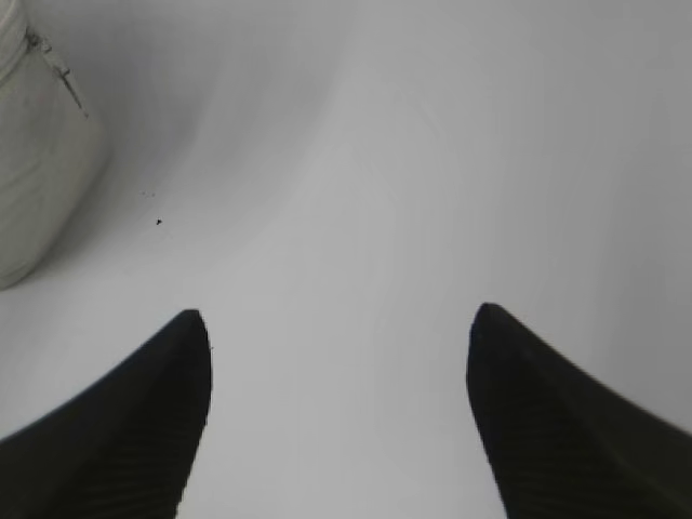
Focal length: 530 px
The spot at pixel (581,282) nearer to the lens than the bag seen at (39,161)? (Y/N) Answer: N
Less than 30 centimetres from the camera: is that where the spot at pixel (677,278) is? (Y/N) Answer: N
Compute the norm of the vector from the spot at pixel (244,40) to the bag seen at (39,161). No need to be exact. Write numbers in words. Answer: seventeen centimetres
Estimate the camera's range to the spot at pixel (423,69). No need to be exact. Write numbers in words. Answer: thirty-nine centimetres
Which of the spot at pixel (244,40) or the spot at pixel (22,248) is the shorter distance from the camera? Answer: the spot at pixel (22,248)
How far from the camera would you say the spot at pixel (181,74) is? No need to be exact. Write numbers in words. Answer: thirty-seven centimetres
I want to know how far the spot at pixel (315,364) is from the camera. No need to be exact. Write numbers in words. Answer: thirty-three centimetres
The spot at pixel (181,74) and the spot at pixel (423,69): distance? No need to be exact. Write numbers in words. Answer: seventeen centimetres
